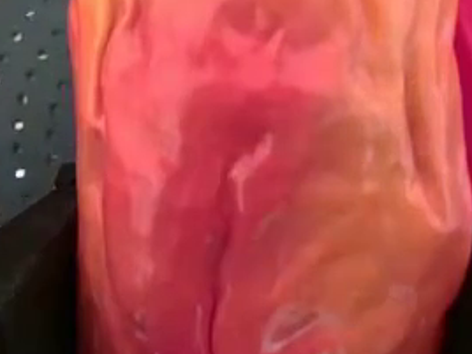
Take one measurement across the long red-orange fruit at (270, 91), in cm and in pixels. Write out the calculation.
True span ≈ 4.2 cm
Edge pixels: (75, 94), (458, 89)
Apparent span = √((458 - 75)² + (94 - 89)²) = 383 px
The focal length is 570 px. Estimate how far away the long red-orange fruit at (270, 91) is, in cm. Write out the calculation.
Distance from the camera = focal length × true span / apparent span = 570 × 4.2 / 383 = 6.3 cm
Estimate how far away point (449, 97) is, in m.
0.06
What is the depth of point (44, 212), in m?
0.09
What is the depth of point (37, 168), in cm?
13.9
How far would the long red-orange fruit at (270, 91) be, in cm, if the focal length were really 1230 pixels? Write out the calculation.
Distance from the camera = focal length × true span / apparent span = 1230 × 4.2 / 383 = 13.5 cm
